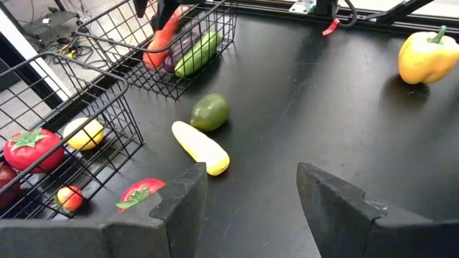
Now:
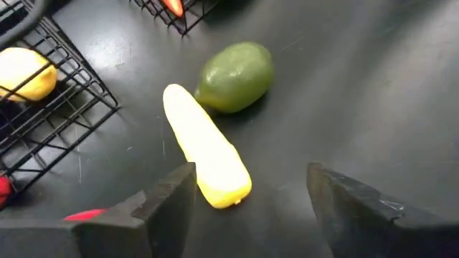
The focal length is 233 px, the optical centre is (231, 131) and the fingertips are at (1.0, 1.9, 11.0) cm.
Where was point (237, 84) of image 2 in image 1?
[212, 112]
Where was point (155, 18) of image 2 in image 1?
[157, 94]
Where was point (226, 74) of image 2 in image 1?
[206, 108]
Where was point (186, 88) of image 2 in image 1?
[185, 121]
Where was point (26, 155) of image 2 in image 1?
[89, 179]
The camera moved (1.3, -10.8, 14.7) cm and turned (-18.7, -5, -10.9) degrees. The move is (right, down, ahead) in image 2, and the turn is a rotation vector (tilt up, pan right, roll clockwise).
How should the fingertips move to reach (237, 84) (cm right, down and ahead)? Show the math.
In image 1: (212, 112)
Lens distortion: small
Without the rotation = (212, 112) rotated by (18.7, 5, 10.9) degrees = (244, 29)
Parallax in y = 29 - 84 = -55 px
Pixels from centre = 29 - 131 = -102 px
Depth = (focal length * move down - pixels from centre * move ahead) / parallax = (233 * (-10.8) - (-102) * 14.7) / (-55) = (-2516.4 - (-1499.4)) / (-55) = -1017 / (-55) = 18.5 cm
Right of the camera = (x - centre x) * depth / focal length = (237 - 231) * 18.5 / 233 = 0.5 cm
Down from the camera = (y - centre y) * depth / focal length = (84 - 131) * 18.5 / 233 = -3.7 cm
From the fingertips = (right, down, depth) - fingertips = (0.5, -3.7, 18.5) - (1.0, 1.9, 11.0) = (-0.5, -5.6, 7.5) cm
Would closing now pinch that exact spot? no
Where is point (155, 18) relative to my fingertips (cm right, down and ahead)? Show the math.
In image 1: (157, 94)
Lens distortion: small
Without the rotation = (157, 94) rotated by (18.7, 5, 10.9) degrees = (188, -3)
Parallax in x = 188 - 155 = 33 px
Pixels from centre = 188 - 231 = -43 px
Depth = (focal length * move right - pixels from centre * move ahead) / parallax = (233 * 1.3 - (-43) * 14.7) / 33 = (302.9 - (-632.1)) / 33 = 935 / 33 = 28.3 cm
Right of the camera ~ -9.3 cm
Down from the camera ~ -13.9 cm
From the fingertips = (right, down, depth) - fingertips = (-9.3, -13.9, 28.3) - (1.0, 1.9, 11.0) = (-10.3, -15.8, 17.3) cm
Would closing now pinch that exact spot? no
